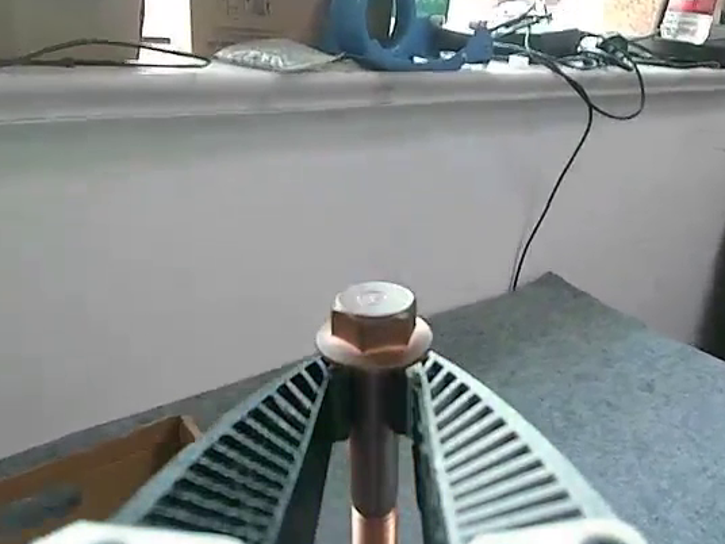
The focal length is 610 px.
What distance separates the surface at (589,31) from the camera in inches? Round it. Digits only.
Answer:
30
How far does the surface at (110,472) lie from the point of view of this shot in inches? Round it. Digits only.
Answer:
15
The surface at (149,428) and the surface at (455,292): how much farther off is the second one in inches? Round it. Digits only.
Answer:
12
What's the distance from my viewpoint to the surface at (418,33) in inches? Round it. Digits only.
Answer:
22
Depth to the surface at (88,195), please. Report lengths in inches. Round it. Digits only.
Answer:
16
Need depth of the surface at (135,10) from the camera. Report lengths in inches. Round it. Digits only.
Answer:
16
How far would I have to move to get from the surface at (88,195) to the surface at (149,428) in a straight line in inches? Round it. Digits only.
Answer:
6
